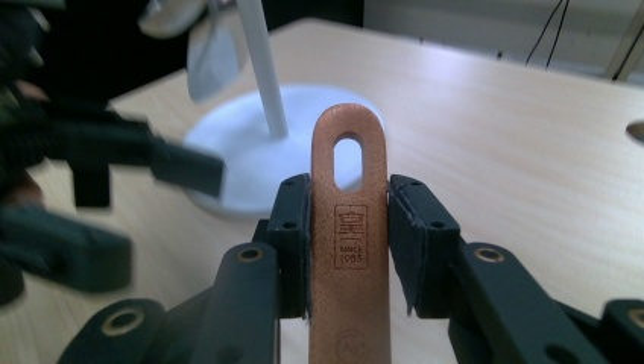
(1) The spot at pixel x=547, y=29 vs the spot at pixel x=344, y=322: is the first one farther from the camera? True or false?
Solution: True
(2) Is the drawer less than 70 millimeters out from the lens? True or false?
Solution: This photo doesn't show any drawer.
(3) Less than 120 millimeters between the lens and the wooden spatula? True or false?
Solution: True
